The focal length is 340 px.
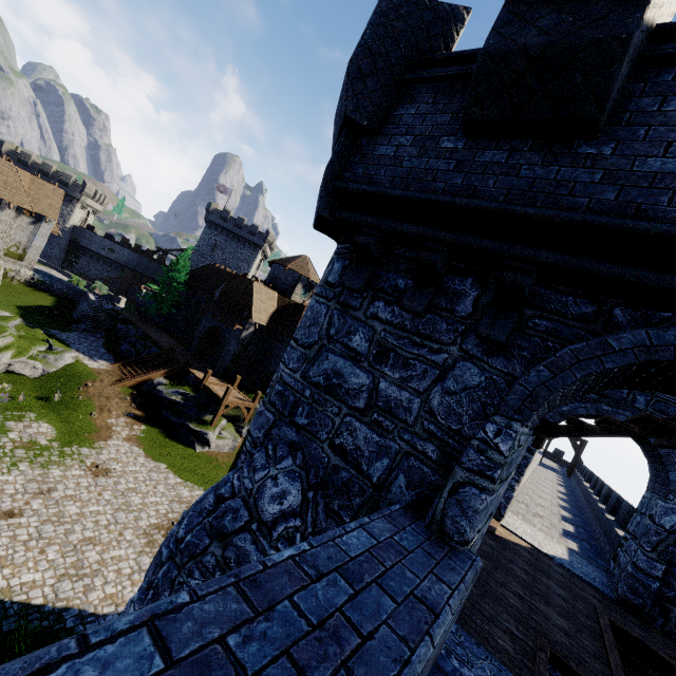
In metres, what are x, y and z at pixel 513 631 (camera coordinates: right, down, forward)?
(2.69, 4.48, 5.16)

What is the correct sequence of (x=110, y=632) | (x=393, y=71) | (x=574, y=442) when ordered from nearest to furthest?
(x=110, y=632)
(x=393, y=71)
(x=574, y=442)

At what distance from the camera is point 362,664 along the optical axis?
1.67 meters

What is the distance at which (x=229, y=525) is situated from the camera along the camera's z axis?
431 cm

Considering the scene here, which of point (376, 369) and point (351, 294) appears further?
point (351, 294)

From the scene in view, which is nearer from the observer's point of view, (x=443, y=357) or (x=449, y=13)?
(x=443, y=357)

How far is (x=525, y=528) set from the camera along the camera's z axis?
10.6 metres

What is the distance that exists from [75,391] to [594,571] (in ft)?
92.7

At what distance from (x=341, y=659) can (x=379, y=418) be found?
108 inches

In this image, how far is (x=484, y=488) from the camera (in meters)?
3.34

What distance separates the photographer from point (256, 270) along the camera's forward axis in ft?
202

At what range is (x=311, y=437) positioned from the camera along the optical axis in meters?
4.74

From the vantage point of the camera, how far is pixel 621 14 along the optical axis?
9.68 ft

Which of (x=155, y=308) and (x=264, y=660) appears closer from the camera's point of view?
(x=264, y=660)

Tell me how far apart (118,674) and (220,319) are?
30822mm

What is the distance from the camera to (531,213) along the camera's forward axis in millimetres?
3387

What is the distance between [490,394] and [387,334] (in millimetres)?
1467

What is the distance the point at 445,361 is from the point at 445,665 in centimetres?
301

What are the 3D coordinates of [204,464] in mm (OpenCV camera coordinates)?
(-9148, 8642, 23141)

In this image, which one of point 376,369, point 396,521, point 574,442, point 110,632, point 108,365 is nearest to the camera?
point 110,632

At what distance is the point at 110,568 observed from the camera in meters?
13.1

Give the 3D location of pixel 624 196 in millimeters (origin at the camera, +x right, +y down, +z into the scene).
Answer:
(2592, -1274, 3055)

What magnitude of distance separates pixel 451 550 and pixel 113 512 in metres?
18.0
